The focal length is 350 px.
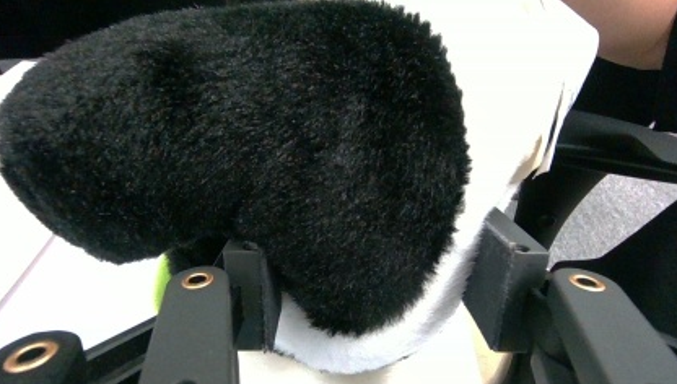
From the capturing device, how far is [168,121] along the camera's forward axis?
6.4 cm

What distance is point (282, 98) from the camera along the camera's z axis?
0.07 m

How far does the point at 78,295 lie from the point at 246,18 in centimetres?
26.5

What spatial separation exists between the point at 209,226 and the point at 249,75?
0.03 m

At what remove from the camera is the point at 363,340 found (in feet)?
0.30

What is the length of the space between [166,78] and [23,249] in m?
0.27

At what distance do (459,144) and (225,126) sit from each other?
0.154 ft

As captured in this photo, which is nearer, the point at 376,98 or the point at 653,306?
the point at 376,98

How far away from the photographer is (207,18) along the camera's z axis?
66mm

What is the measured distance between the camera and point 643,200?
141.4cm

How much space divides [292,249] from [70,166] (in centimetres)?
4.3

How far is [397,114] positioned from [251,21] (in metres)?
0.03

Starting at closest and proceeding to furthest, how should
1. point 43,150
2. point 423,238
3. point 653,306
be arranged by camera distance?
point 43,150
point 423,238
point 653,306

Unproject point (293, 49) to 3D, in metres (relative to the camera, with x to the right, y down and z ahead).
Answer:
(-0.008, -0.027, 0.067)

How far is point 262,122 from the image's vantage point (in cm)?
6.7

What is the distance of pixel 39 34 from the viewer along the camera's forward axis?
1.30 metres

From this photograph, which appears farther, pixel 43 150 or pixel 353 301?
pixel 353 301

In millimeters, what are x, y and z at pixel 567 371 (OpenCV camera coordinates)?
(39, 31, 60)

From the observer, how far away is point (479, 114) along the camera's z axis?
0.08 m

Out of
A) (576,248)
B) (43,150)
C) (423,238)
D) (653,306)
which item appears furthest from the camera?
(576,248)

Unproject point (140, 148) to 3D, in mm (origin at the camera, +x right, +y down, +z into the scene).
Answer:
(-36, -8, 63)

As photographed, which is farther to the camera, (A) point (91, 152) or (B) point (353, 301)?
(B) point (353, 301)

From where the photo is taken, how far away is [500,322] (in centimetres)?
7.3
